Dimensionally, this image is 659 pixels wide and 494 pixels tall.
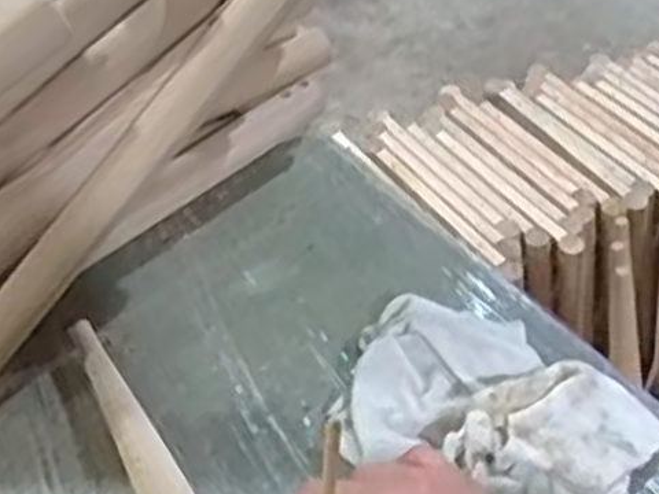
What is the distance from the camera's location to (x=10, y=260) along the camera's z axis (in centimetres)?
69.6

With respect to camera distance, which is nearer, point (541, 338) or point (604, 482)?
point (604, 482)

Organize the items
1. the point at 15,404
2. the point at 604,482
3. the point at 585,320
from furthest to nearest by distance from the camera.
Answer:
1. the point at 585,320
2. the point at 15,404
3. the point at 604,482

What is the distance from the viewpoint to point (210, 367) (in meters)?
0.739

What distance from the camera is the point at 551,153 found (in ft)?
5.386

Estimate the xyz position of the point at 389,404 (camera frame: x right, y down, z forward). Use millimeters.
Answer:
(41, 108, 688)

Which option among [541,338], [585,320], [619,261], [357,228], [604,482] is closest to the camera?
[604,482]

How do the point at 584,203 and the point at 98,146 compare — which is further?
the point at 584,203

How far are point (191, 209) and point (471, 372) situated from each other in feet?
0.967

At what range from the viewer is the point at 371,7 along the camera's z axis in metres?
2.883

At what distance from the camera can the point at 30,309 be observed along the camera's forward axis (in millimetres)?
686

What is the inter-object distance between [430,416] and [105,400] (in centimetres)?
22.1

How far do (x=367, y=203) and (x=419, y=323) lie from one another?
0.187m

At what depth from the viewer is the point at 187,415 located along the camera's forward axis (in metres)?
0.706

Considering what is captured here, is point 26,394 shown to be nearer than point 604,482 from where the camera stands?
No

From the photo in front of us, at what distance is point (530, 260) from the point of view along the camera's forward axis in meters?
1.474

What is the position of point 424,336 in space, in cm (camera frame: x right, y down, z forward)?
(6.9, 6.5, 72.4)

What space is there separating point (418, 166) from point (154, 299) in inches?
34.36

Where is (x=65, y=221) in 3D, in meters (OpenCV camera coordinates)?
(-0.179, -0.017, 0.689)

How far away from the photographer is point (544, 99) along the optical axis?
5.681 feet

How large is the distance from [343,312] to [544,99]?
3.454 feet

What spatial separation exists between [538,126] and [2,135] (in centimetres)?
113.6

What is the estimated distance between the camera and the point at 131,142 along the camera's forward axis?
69.8 centimetres
